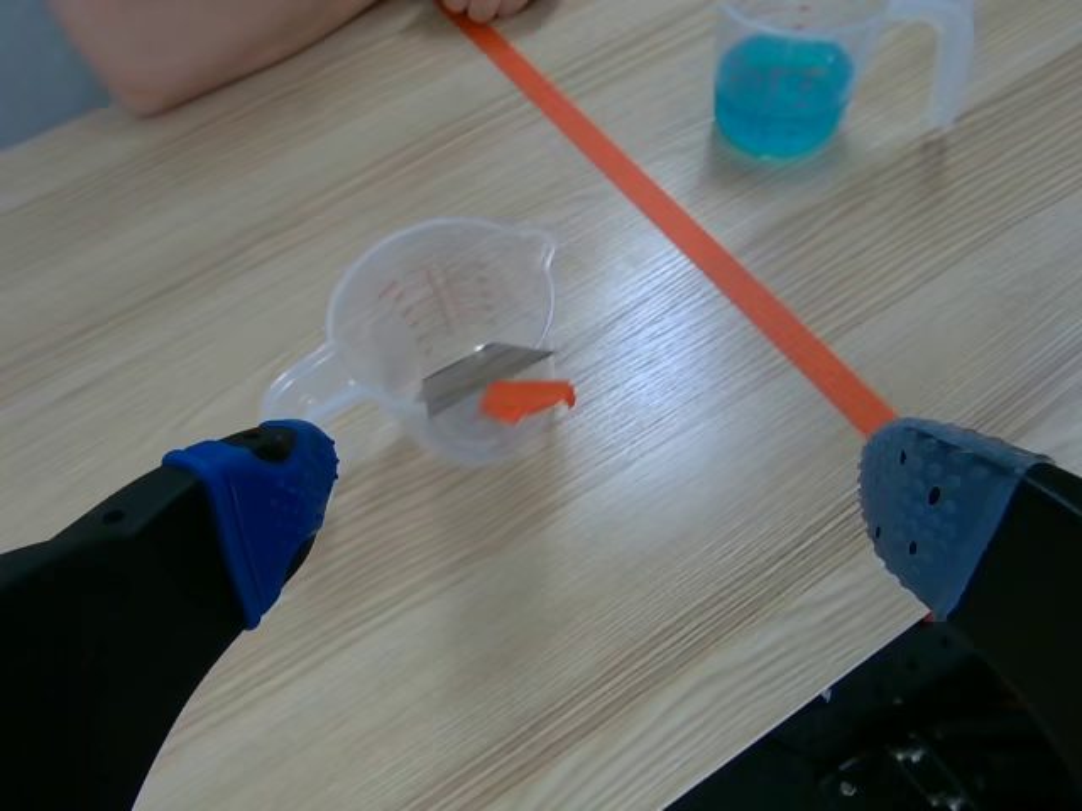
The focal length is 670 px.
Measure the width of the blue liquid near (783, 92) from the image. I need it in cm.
7.3 centimetres
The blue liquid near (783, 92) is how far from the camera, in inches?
13.8 inches
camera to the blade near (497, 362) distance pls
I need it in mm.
348 millimetres
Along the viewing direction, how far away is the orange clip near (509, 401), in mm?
330 millimetres
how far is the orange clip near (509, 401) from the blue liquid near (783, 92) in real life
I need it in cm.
22.0 centimetres
